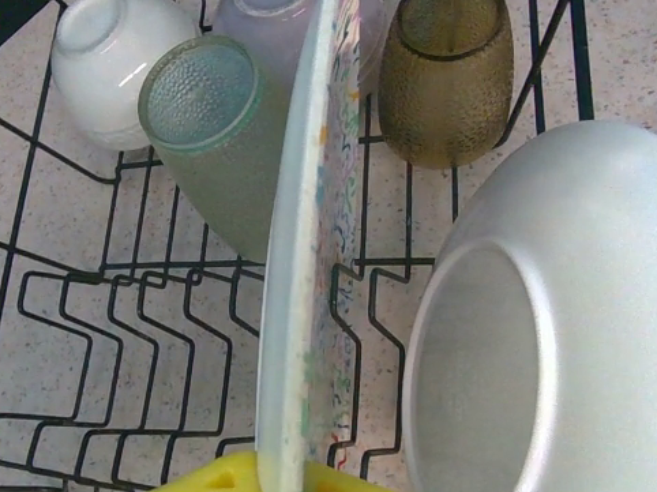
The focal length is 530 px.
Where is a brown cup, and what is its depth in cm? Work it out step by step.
Pixel: (446, 64)
Opposite edges: (379, 82), (513, 58)
Size in the image = √((513 − 379)² + (82 − 58)²) = 136 px
Real size ≈ 6.4 cm
Depth = focal length × real size ÷ size in the image = 530 × 6.4 ÷ 136 = 24.9 cm
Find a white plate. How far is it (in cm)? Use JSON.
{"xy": [601, 348], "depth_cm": 13.5}
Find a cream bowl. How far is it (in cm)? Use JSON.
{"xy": [117, 42], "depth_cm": 32.7}
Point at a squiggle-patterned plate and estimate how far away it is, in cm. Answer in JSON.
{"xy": [308, 239], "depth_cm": 6.7}
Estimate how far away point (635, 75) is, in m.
0.309
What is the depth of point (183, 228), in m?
0.372
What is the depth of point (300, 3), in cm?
28.5
